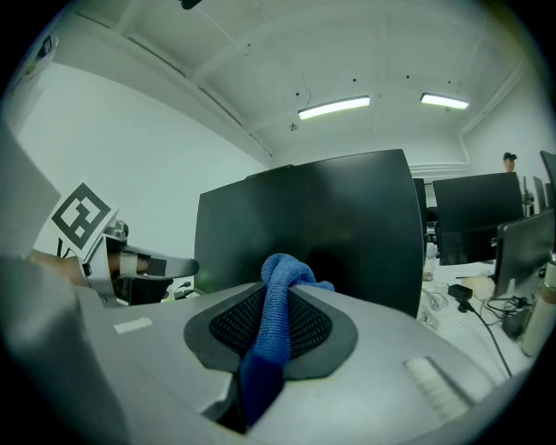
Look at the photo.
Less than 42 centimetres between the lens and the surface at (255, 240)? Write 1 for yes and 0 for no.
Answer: 1
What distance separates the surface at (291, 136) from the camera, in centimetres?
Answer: 303.6 centimetres.
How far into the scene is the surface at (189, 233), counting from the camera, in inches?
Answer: 48.6 inches.
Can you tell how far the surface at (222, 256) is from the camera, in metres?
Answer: 0.308 metres.
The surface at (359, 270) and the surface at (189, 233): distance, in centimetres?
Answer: 149.4 centimetres.
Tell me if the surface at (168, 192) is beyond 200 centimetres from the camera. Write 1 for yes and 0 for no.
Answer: 0
